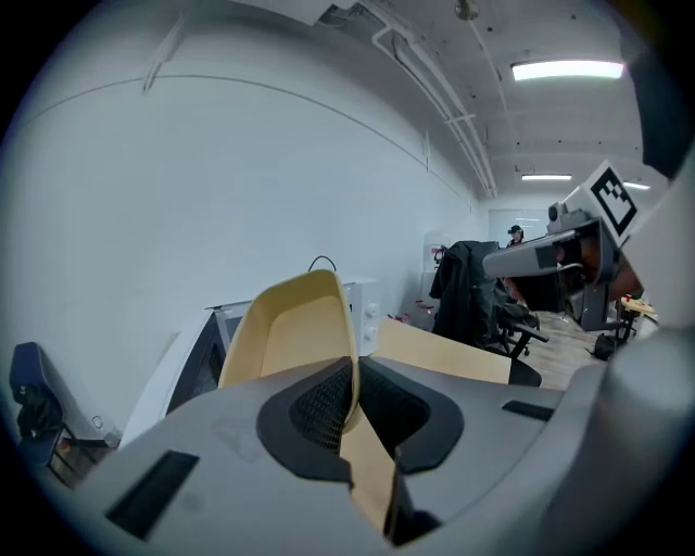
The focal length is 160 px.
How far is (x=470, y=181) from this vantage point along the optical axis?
120.78 inches

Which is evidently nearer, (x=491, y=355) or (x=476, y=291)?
(x=491, y=355)

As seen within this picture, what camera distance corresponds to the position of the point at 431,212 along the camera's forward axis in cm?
184.2

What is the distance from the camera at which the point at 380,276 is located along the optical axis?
135.5 cm

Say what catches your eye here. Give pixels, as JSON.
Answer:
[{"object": "container", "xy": [287, 332]}]

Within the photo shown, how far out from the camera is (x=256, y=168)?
2.163ft

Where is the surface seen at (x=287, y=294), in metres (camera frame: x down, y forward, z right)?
(0.020, 0.183, -0.072)

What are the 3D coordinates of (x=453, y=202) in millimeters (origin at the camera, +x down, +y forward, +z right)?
(-1250, 2328, 1734)

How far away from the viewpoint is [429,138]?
169.5cm

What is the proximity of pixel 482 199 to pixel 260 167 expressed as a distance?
18.640 ft

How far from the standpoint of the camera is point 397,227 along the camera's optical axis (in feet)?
4.687

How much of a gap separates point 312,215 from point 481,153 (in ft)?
9.799

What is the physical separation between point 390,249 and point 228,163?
1.266 meters

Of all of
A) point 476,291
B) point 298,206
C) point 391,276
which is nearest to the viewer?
point 476,291

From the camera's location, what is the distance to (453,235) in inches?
96.81

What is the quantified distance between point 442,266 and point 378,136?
120.5cm

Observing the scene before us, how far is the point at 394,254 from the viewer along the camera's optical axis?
1440 millimetres

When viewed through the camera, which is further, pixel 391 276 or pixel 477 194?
pixel 477 194
